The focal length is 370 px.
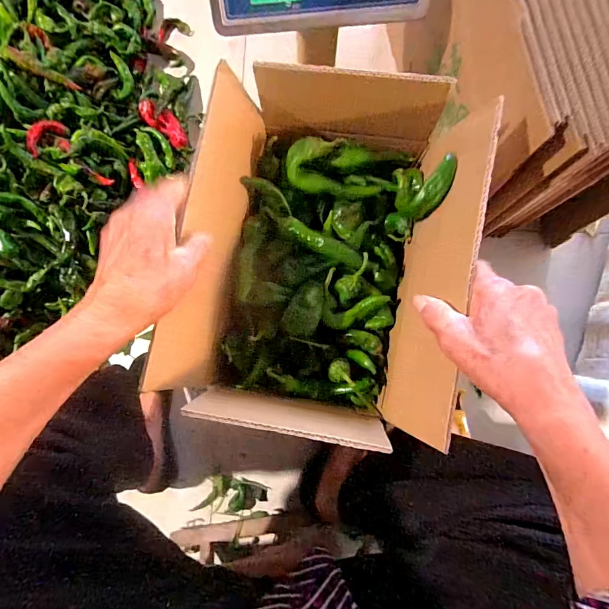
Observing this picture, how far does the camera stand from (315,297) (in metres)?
0.354

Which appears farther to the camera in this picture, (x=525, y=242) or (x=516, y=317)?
(x=525, y=242)

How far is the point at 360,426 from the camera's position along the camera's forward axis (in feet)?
1.232

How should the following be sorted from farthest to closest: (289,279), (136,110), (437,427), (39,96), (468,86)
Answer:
(136,110) > (39,96) > (468,86) > (289,279) > (437,427)

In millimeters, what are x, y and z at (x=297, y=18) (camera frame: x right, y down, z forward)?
(-9, -319, 408)

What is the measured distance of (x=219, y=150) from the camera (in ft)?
1.082

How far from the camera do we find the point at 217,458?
65.1 cm

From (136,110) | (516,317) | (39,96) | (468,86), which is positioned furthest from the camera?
(136,110)

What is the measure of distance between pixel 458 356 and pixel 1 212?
2.204 feet

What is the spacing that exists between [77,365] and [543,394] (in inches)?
11.37

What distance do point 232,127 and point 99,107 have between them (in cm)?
46.4

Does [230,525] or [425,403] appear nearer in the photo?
[425,403]

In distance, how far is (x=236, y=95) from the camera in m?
0.337

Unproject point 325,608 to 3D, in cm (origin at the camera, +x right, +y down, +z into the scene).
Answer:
(1.8, 29.2, 35.9)

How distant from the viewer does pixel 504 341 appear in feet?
0.822

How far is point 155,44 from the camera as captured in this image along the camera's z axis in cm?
71.2

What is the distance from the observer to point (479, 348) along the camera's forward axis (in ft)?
0.844

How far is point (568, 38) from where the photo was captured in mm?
316

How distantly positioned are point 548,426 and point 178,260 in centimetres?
26.5

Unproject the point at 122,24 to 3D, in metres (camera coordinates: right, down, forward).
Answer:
(-0.334, -0.511, 0.643)

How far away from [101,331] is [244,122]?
245 mm

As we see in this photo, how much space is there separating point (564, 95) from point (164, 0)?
2.517ft
